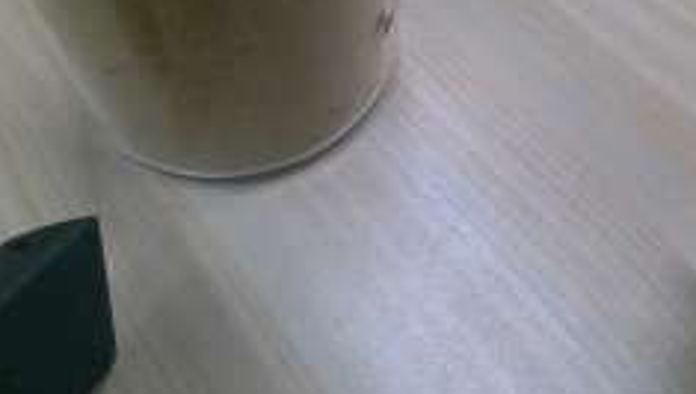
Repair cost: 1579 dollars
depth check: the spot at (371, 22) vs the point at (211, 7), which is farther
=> the spot at (371, 22)
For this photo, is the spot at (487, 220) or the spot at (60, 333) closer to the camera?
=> the spot at (60, 333)
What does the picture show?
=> A blurry close-up of the lower part of a brownish, rounded container on a pale wood-grain surface, with a dark angular piece at the lower left.
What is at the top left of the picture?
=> It's the lower part of a brownish, rounded container.
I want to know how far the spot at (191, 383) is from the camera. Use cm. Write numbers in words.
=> twelve centimetres
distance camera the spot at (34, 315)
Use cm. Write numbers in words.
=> seven centimetres
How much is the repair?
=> 1579 dollars
